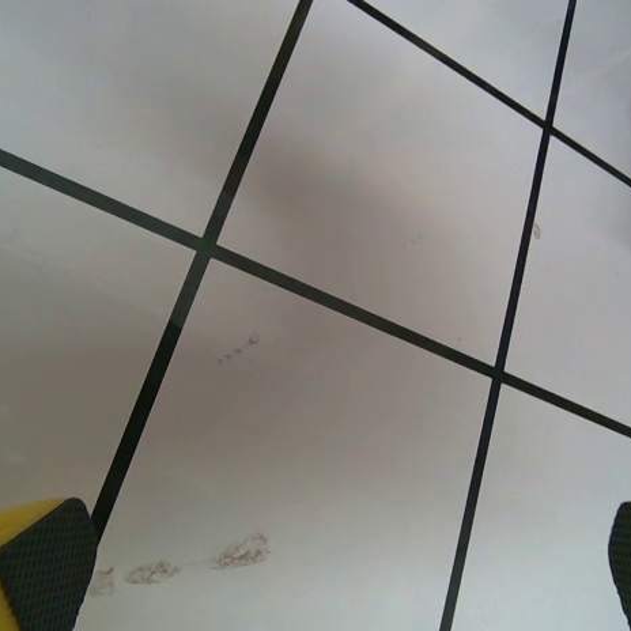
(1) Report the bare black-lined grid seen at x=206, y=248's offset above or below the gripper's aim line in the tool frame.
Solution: 2.9 cm up.
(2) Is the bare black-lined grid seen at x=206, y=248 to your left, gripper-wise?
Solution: Yes.
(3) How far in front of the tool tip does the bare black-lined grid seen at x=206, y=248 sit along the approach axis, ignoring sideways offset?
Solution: 6.7 cm.
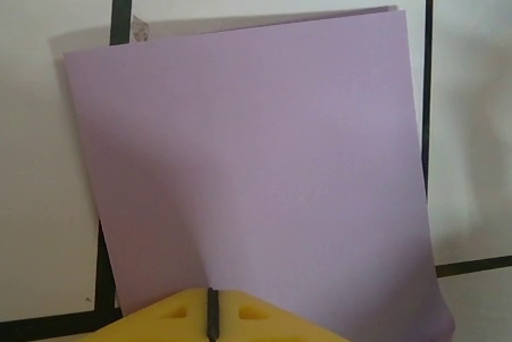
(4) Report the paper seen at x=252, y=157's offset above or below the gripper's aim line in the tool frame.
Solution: 2.5 cm up.
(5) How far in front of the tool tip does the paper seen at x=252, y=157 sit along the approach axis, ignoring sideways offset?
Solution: 2.3 cm.
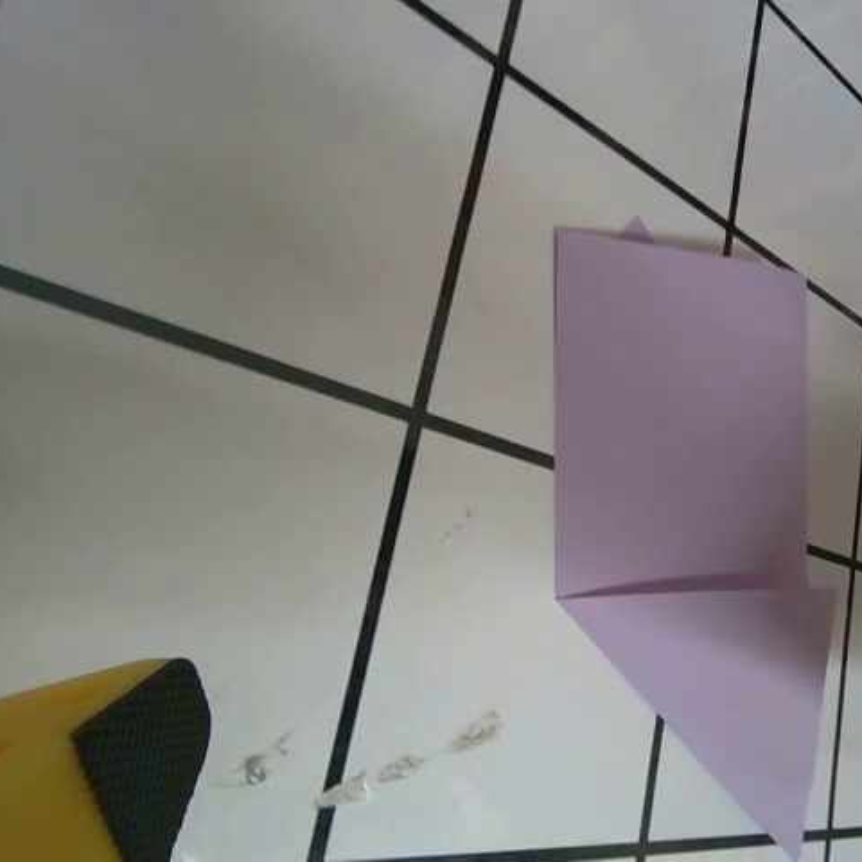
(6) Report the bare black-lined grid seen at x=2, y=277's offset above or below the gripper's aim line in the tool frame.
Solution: 4.3 cm up.
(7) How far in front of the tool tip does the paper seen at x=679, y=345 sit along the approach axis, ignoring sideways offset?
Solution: 14.7 cm.
